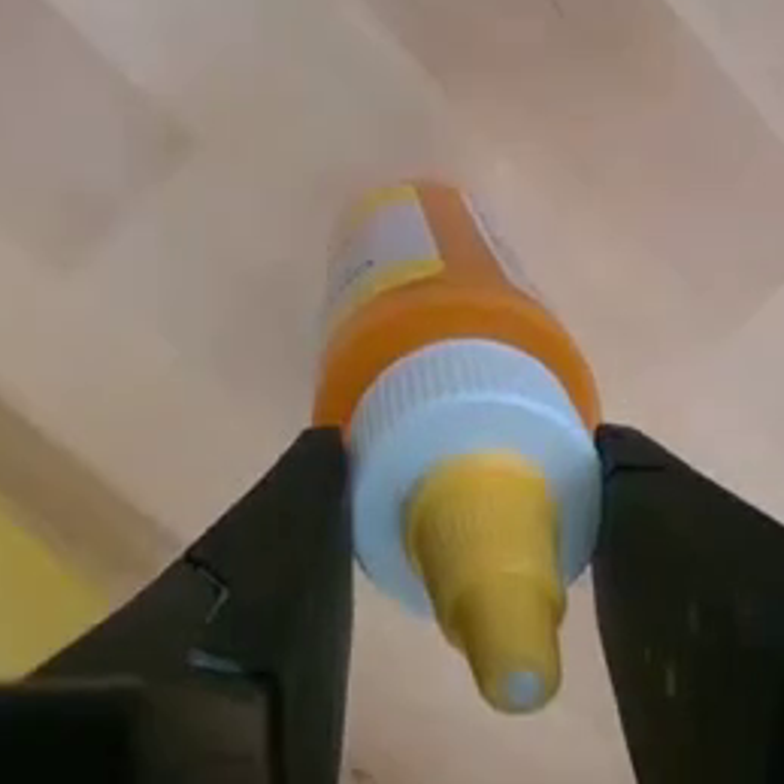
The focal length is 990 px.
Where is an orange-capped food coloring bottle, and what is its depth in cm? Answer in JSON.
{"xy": [455, 382], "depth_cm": 10.0}
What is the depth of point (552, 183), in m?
0.209
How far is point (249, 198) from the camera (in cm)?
20.7
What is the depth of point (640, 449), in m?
0.102
